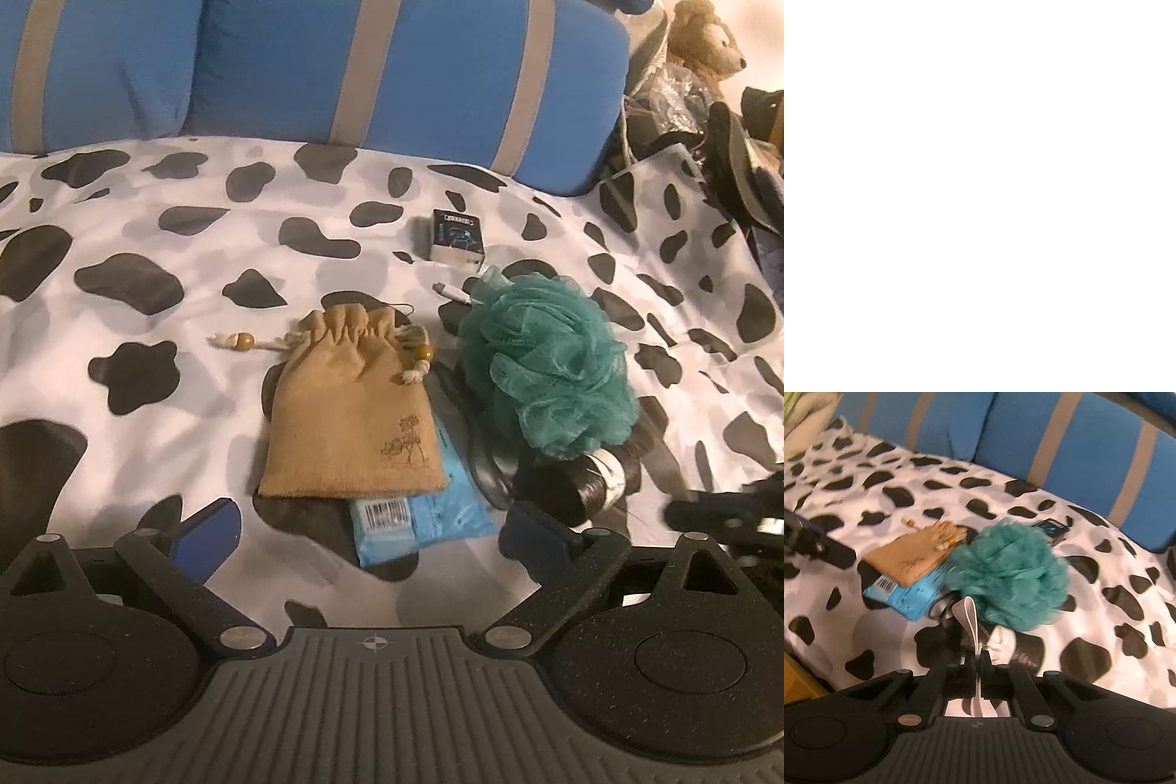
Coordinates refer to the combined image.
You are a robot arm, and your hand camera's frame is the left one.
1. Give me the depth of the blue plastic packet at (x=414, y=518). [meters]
0.232 m or so.
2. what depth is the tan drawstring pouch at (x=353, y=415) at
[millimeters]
Close to 246 mm.
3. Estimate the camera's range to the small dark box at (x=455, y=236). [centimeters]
I'd estimate 40.7 cm.
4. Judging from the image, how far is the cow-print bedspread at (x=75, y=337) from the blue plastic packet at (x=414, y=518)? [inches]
Around 9.4 in.
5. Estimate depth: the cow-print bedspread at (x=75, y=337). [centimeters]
I'd say 23.5 cm.
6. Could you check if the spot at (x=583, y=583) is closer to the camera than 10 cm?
yes
